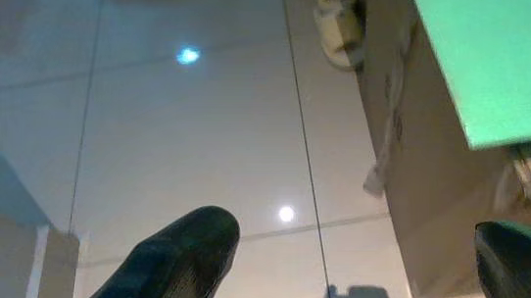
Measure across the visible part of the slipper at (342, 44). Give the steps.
True size: about 14.3 cm
Edges: (335, 11), (349, 69)
Size in pixels = sqrt((349 - 335)^2 + (69 - 11)^2) = 60 px
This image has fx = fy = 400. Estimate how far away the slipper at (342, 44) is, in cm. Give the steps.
Distance = focal length * true size / size in pixels = 400 * 14.3 / 60 = 95.3 cm
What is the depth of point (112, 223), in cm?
85.8
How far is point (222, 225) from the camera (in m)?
0.096
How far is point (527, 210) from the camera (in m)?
0.304
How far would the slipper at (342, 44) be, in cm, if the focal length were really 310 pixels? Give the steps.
Distance = focal length * true size / size in pixels = 310 * 14.3 / 60 = 73.9 cm
